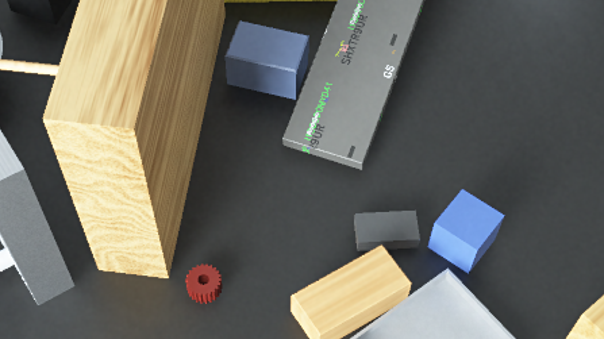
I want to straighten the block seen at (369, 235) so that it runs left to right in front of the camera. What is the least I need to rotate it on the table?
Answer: 4 degrees
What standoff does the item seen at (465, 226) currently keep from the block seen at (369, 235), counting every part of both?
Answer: 0.6 centimetres
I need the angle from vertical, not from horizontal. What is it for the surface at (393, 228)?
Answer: 90 degrees
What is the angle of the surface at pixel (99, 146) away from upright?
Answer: 0 degrees
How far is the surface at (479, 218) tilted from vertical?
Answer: 90 degrees
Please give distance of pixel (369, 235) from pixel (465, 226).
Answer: 5.7 centimetres
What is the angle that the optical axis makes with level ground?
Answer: 57 degrees
